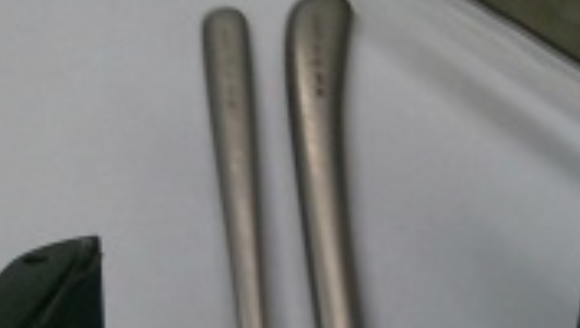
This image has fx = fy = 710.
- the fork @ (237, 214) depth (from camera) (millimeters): 170
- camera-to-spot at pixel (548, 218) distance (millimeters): 168
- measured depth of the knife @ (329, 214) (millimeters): 168
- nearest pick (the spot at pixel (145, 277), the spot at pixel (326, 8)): spot at pixel (145, 277)
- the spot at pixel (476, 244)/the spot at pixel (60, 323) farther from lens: spot at pixel (476, 244)
